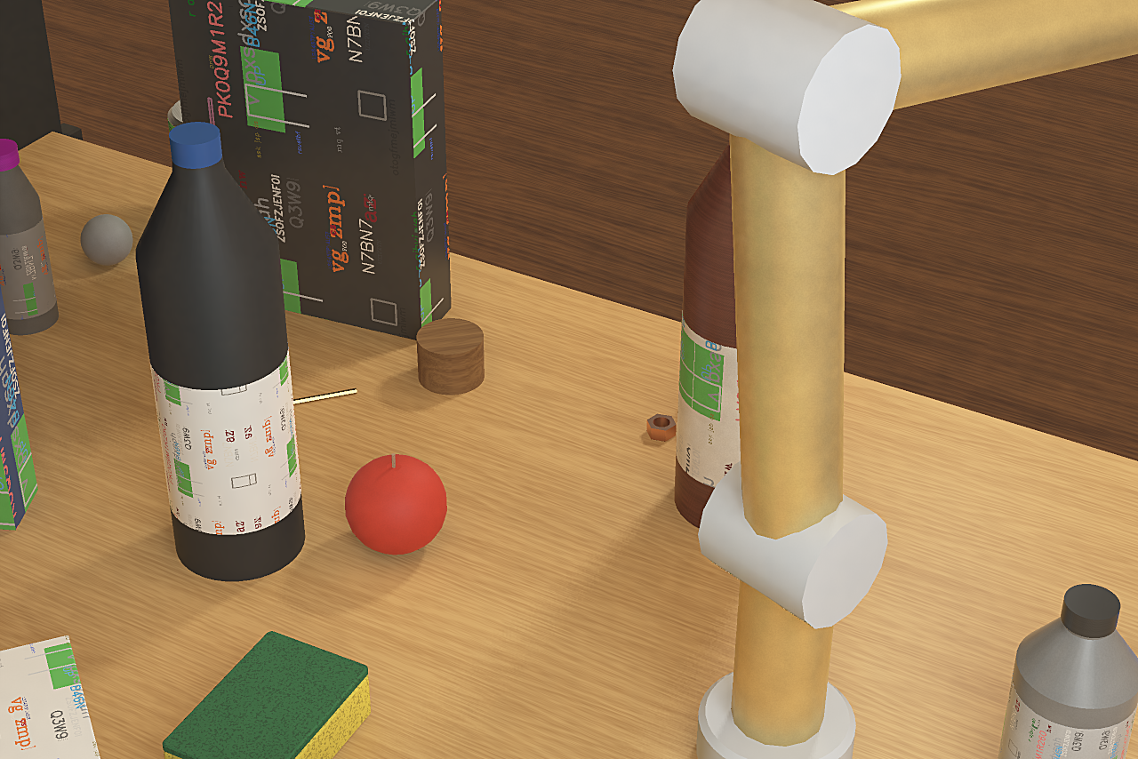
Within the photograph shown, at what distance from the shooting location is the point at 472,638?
1264 mm

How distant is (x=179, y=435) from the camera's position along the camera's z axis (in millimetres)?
1250

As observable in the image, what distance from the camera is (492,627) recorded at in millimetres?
1273

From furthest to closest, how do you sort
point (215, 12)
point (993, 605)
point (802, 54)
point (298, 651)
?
point (215, 12) → point (993, 605) → point (298, 651) → point (802, 54)

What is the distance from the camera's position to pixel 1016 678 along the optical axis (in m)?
1.09

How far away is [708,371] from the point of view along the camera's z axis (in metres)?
1.28

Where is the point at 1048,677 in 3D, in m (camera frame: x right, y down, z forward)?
(0.262, 0.163, 1.070)

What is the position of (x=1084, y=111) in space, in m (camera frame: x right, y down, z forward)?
(1.026, -0.534, 3.908)

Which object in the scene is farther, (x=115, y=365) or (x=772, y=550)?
(x=115, y=365)

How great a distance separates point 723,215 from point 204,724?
1.446ft

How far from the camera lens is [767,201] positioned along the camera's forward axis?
915mm

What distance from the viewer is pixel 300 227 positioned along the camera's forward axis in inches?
60.56

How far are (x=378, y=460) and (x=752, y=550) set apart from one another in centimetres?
34.7

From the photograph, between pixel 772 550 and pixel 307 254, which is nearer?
pixel 772 550

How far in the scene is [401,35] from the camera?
1408mm

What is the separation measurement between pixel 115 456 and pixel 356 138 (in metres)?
0.29

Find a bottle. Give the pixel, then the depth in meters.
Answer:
(220, 368), 1.214 meters

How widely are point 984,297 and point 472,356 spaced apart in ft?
6.57
